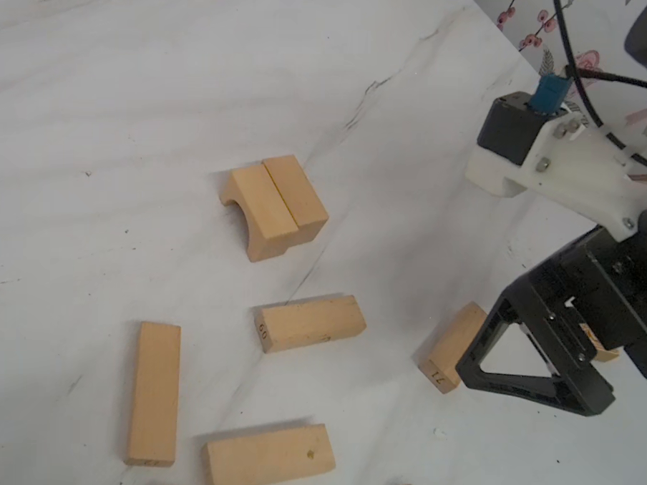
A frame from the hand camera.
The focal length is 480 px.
does the surface at 164,339 sit closer to the lens than the surface at 425,44 does -> yep
Estimate how far from the lens the surface at 565,365 is. I need it in cm. Tell me briefly. -> Approximately 24.9 cm.
The surface at 552,64 nearer to the lens than the surface at 305,93? -> nope
How far is the surface at 306,93 from me, looking through this camera? I need it in cm. Tell me briefly. -> 49.1 cm, roughly.
How far back from the lens is the surface at 368,335? I need it in cm. Tell me briefly. -> Roughly 36.0 cm.
How far is it from the surface at 552,64 over to the surface at 164,339? I need it in cm. Tell me briefly. -> About 72.6 cm, straight-line.
The surface at 425,44 and the surface at 368,335: distance? I need it in cm. Tell me briefly. -> 41.3 cm
